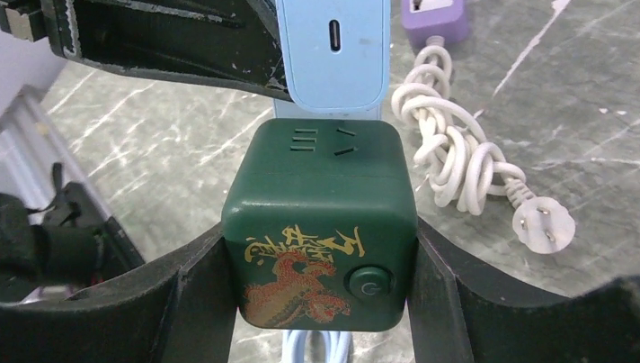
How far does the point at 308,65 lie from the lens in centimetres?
10.5

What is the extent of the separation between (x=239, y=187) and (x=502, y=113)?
0.804 feet

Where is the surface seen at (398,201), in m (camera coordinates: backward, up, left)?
(-0.107, -0.005, -0.022)

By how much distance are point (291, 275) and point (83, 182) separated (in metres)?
0.471

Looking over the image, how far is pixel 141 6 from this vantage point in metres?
0.123

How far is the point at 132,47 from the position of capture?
0.450 ft

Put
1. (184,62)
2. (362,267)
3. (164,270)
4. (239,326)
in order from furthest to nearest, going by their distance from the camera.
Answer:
(239,326), (184,62), (362,267), (164,270)

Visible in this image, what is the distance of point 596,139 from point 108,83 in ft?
1.759

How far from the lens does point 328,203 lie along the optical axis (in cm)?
10.7

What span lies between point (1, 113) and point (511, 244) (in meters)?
0.689

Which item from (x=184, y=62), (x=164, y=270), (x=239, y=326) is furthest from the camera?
(x=239, y=326)

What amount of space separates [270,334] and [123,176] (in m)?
0.261

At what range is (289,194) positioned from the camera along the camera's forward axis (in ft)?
0.362

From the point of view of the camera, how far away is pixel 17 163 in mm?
558

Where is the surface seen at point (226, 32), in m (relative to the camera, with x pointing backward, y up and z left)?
(-0.134, 0.051, 0.032)

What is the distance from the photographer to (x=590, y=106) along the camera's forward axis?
264mm

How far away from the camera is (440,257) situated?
9.6 centimetres

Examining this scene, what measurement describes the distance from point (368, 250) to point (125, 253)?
39.5 centimetres

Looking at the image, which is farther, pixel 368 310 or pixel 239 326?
pixel 239 326

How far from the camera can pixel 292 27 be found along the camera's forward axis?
100mm

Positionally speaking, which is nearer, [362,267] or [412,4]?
[362,267]

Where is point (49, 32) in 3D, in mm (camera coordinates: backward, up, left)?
(-125, 47, 85)
